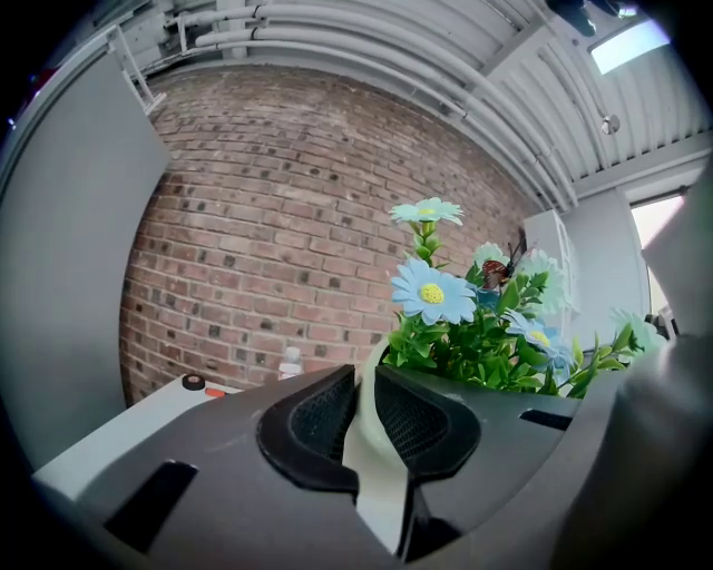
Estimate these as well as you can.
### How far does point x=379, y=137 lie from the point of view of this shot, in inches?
26.9 inches

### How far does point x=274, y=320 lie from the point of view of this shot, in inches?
19.9 inches

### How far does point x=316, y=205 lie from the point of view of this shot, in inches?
22.5 inches

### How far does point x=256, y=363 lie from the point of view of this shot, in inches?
18.6 inches

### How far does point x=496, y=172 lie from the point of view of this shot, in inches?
39.6 inches

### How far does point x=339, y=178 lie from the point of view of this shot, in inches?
23.8 inches

